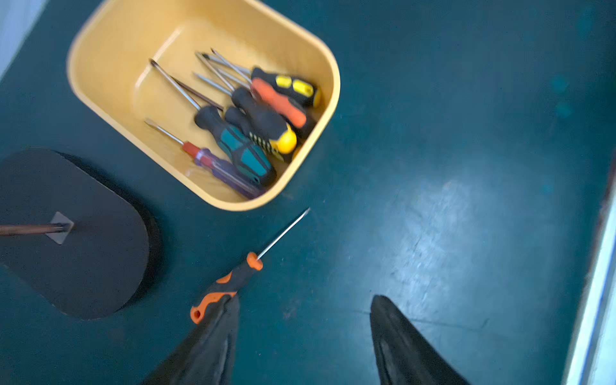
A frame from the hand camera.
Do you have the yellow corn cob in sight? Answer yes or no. no
At which pixel can you see the desktop, and how far away, in centimetres? 450,173, 23.5 cm
